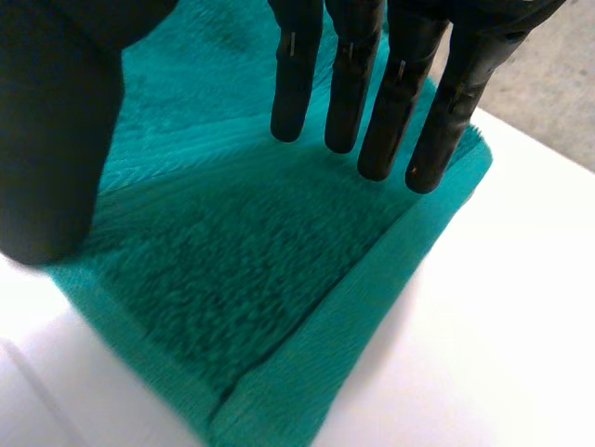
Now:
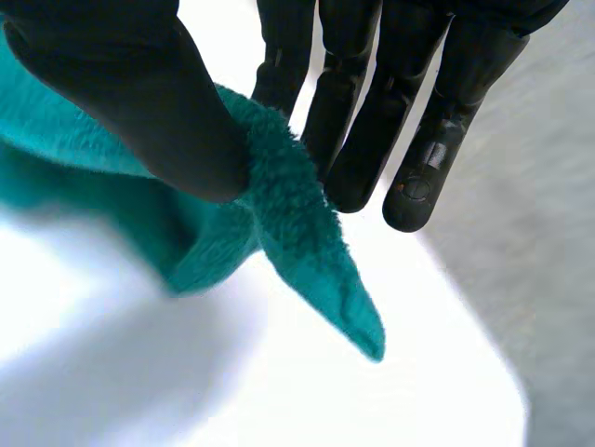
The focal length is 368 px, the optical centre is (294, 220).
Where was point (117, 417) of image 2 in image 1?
out of view
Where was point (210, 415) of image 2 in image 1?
out of view
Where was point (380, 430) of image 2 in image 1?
out of view
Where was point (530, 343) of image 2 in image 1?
out of view
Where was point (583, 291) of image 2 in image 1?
out of view
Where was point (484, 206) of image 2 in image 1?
out of view
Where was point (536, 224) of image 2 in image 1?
out of view
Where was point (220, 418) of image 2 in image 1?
out of view
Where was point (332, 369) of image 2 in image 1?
out of view
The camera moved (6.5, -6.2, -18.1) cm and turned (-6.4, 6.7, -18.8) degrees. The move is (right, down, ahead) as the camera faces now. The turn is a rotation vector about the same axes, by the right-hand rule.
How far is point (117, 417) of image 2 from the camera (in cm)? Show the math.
Match in image 1: out of view, so can't triangulate
Depth by eye ≈ 22.1 cm
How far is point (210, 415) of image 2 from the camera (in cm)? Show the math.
Match in image 1: out of view, so can't triangulate
Depth by eye ≈ 25.7 cm
